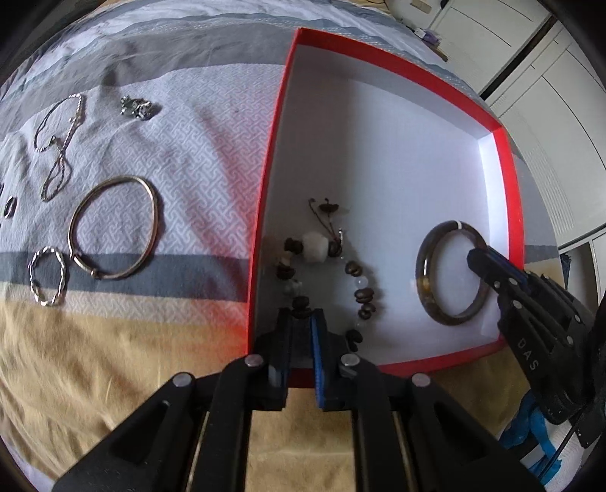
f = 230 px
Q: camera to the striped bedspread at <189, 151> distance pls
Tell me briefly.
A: 0.124 meters, roughly.
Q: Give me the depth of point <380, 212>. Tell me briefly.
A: Close to 0.137 meters.
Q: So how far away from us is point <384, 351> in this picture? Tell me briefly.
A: Maybe 0.120 meters.
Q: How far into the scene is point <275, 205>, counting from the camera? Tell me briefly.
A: 0.121 meters.
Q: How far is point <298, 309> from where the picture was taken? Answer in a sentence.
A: The camera is 0.111 meters from point <298, 309>.
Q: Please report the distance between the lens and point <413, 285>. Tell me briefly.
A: About 0.132 meters from the camera.
